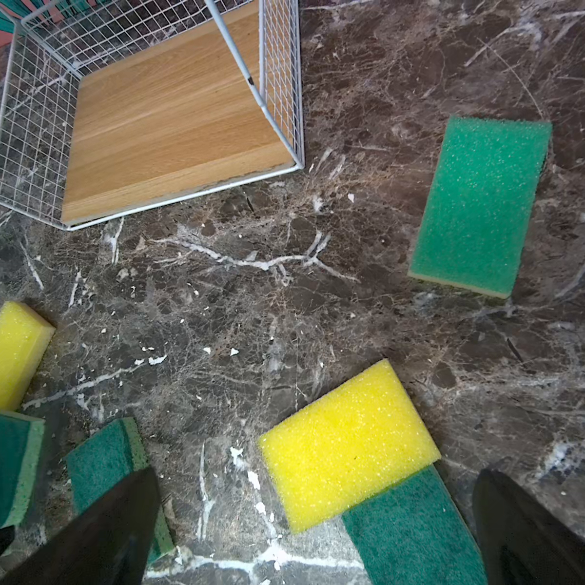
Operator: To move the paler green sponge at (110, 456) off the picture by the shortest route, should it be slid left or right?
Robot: left
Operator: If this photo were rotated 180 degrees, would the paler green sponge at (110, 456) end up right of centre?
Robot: yes
